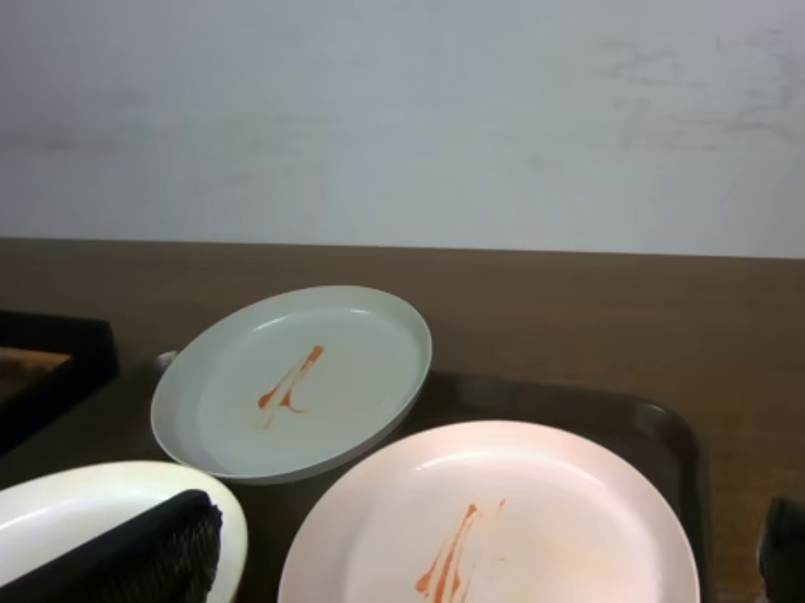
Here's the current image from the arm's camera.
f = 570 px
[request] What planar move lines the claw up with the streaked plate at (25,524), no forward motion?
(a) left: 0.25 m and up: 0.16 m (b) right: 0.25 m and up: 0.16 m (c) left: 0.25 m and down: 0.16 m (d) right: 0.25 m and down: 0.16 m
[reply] (c)
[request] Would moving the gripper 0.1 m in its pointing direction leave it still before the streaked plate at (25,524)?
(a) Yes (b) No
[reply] (a)
